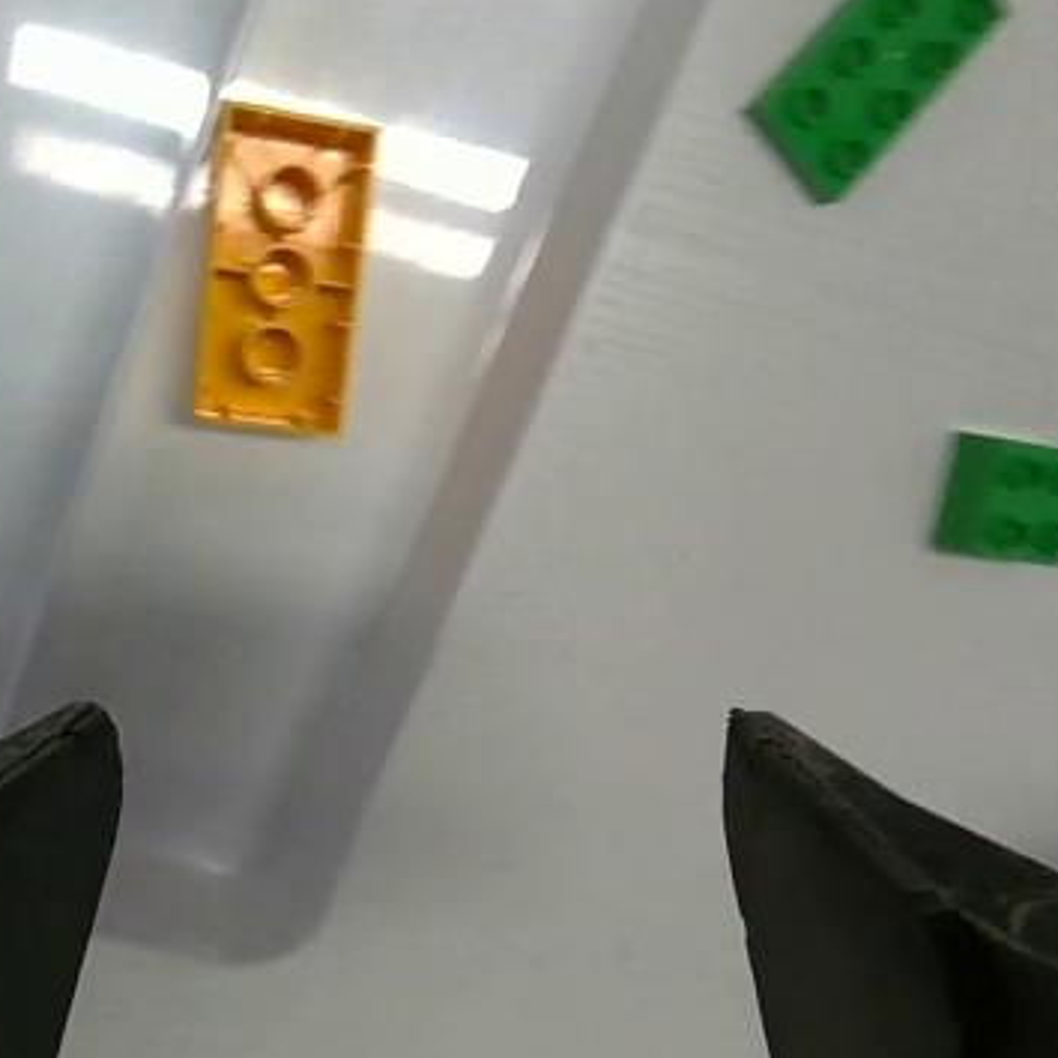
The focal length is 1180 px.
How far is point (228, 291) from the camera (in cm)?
24.4
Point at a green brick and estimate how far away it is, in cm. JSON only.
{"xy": [930, 7], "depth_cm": 28.2}
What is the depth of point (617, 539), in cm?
30.6
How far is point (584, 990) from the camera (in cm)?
33.6
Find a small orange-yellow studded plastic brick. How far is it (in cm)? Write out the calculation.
Pixel: (291, 189)
Endpoints: (264, 430), (299, 115)
Span in pixels = √((299 - 264)² + (430 - 115)²) = 317 px
True span ≈ 6.5 cm
Distance from the camera = focal length × true span / span in pixels = 1180 × 6.5 / 317 = 24.2 cm
